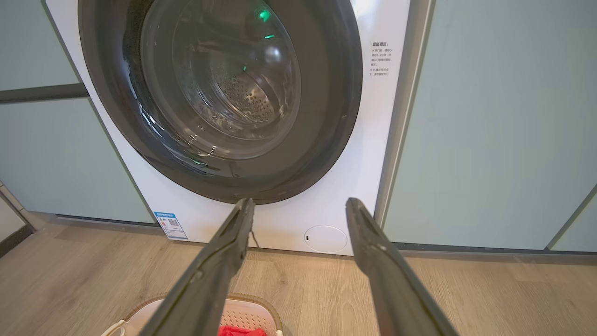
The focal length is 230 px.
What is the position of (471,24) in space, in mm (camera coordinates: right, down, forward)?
(259, -211, 323)

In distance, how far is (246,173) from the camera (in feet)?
1.579

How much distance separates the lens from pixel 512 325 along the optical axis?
47.3 cm

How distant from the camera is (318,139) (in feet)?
1.330

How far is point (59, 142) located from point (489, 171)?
99.0 cm

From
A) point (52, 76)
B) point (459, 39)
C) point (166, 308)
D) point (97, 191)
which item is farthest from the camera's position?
point (97, 191)

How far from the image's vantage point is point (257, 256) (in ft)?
2.184

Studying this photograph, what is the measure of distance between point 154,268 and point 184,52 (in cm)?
59.4

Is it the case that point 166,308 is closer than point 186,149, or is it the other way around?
point 166,308

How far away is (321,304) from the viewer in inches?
21.41

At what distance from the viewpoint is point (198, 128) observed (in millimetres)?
487

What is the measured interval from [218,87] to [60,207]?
73.6 centimetres

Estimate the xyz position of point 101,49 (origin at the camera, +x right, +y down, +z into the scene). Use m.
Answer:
(-0.332, -0.201, 0.377)

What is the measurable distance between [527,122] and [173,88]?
66.0 cm

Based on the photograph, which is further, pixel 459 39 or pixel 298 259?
pixel 298 259

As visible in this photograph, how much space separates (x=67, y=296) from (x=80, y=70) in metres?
0.600

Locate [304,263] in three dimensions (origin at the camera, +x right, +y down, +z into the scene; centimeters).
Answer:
(2.3, 26.9, 63.6)

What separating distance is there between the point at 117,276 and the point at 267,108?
2.131 ft

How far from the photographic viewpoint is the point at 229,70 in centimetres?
41.7

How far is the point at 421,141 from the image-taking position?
0.431 metres

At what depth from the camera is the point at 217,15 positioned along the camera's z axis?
36.6cm

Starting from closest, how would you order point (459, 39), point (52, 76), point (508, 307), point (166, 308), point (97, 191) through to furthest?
point (166, 308)
point (459, 39)
point (52, 76)
point (508, 307)
point (97, 191)

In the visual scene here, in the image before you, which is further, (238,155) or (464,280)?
(464,280)
